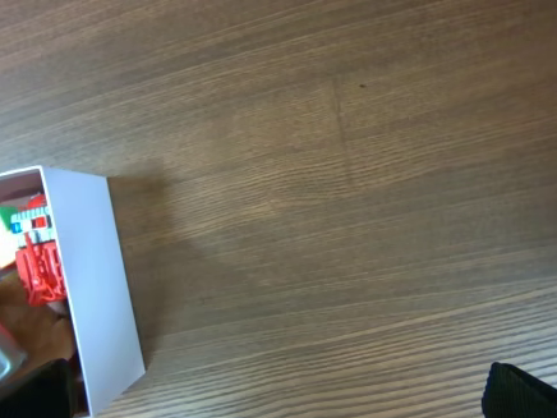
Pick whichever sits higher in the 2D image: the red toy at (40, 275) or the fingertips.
the red toy at (40, 275)
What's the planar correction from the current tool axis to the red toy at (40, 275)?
left 0.193 m; down 0.098 m
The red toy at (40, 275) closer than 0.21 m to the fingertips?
no
